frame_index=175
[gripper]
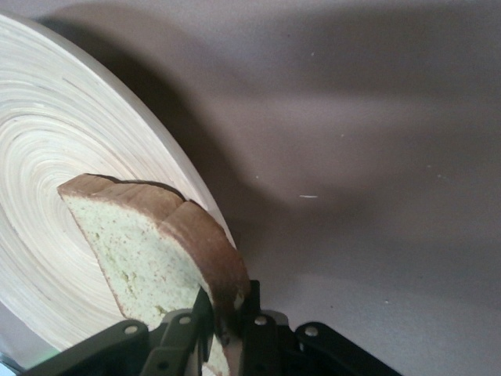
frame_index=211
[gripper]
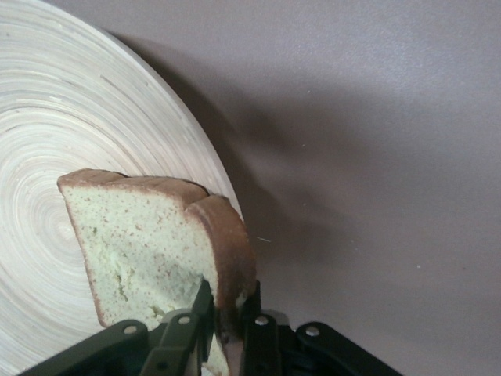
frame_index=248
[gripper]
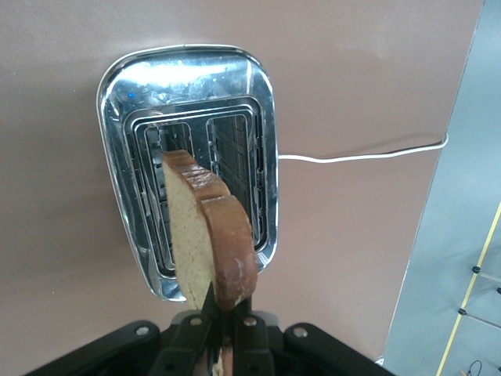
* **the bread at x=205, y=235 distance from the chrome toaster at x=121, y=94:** 0.152 m.
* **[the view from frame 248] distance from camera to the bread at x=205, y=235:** 0.144 m.
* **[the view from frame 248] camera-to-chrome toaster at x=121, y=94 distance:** 0.232 m.
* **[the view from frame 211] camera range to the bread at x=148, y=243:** 0.167 m.
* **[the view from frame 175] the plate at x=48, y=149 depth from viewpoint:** 0.222 m.
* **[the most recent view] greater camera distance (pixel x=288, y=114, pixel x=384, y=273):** Pixel x=384, y=273.
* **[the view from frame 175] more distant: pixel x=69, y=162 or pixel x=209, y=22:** Pixel x=69, y=162.
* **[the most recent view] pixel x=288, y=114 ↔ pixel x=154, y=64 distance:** 0.297 m.
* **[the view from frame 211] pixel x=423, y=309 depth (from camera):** 0.194 m.
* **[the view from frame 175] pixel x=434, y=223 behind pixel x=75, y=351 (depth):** 0.039 m.
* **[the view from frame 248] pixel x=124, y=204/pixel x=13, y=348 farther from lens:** Pixel x=13, y=348.
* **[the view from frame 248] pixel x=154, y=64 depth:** 0.233 m.
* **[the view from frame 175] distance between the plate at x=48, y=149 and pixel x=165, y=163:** 0.123 m.
